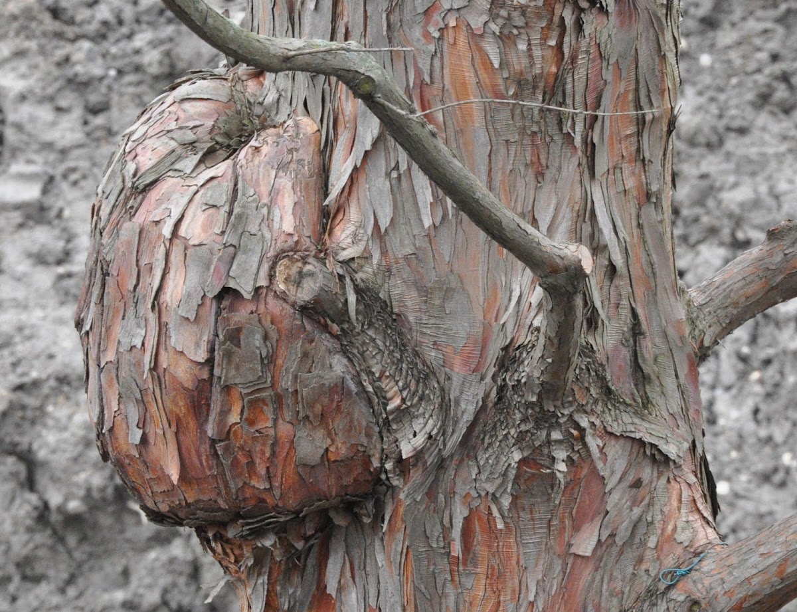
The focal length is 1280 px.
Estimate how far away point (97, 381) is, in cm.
105.4
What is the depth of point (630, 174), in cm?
106.7
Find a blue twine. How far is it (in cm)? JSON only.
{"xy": [681, 570], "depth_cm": 102.6}
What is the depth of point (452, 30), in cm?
102.2
